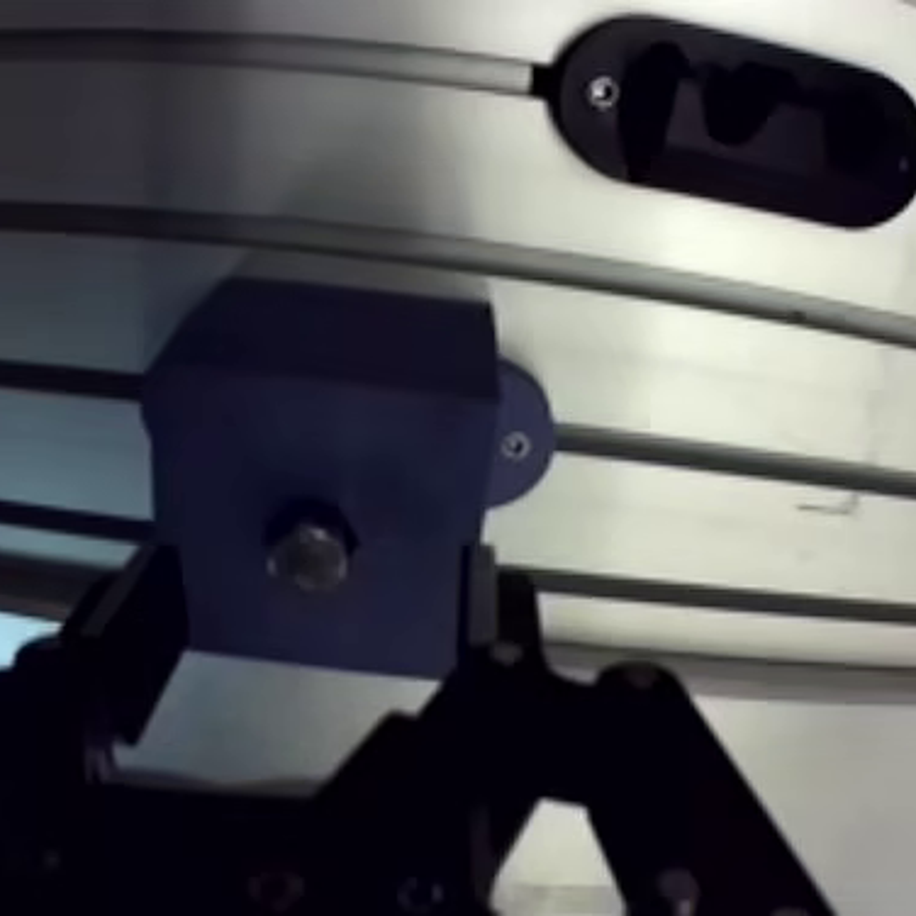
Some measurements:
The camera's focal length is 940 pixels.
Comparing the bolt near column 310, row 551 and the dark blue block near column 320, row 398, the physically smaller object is the bolt.
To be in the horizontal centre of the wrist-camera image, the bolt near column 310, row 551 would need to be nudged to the right.
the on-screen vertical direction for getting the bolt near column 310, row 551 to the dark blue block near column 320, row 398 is up
